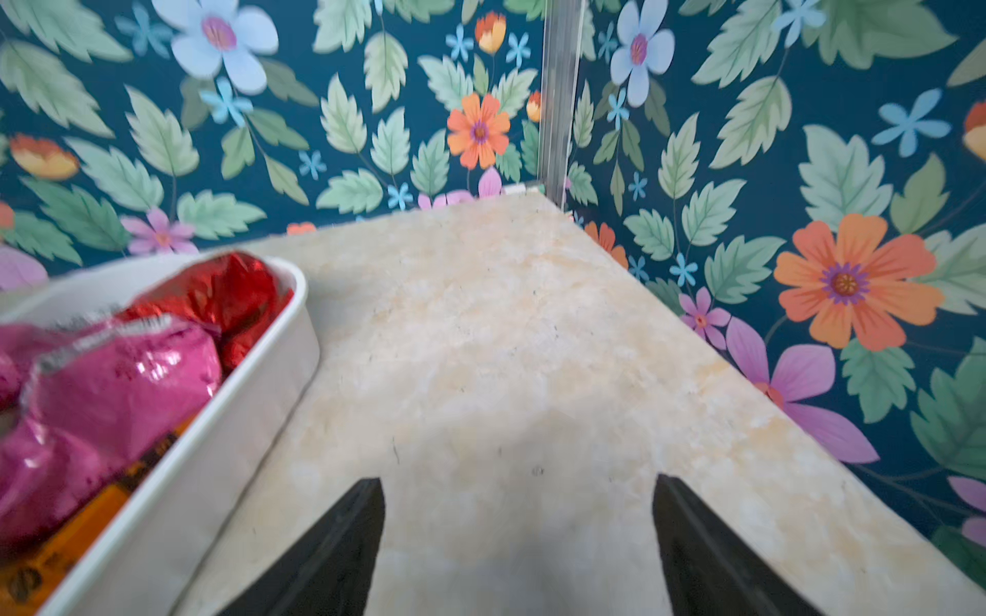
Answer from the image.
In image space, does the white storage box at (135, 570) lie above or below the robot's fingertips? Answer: below
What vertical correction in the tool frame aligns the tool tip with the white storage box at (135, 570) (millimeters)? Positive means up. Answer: -54
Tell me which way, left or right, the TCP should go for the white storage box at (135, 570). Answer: left
